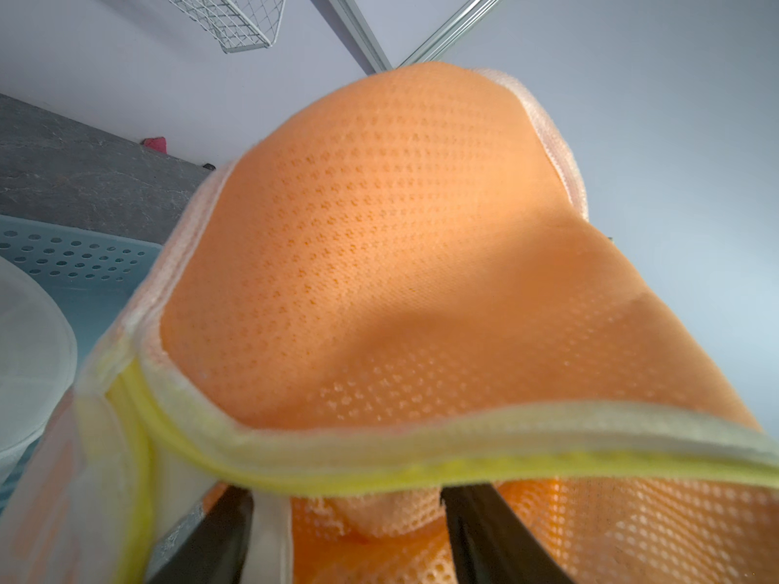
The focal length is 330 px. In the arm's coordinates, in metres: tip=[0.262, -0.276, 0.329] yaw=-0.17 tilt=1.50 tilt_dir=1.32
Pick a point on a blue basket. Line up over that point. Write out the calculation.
Blue basket: at (34, 248)
Spot straight below the gripper: below the picture
Gap right in the picture ≈ -0.157 m
Gap up in the picture ≈ 0.211 m
Picture right, in the arm's axes = (cos(yaw), sin(yaw)) = (cos(-0.17), sin(-0.17)) = (0.986, -0.169)
Picture up, in the arm's axes = (-sin(yaw), cos(yaw)) = (0.169, 0.986)
Move = gap right × picture right + gap up × picture up = -0.157 × (0.986, -0.169) + 0.211 × (0.169, 0.986) = (-0.119, 0.235) m
Target = tip + move = (0.262, -0.276) + (-0.119, 0.235) = (0.143, -0.041) m
Length of the move = √((-0.119)² + 0.235²) = 0.263 m
Lined up before moving (within 0.02 m)? 0.263 ≥ 0.02, so no
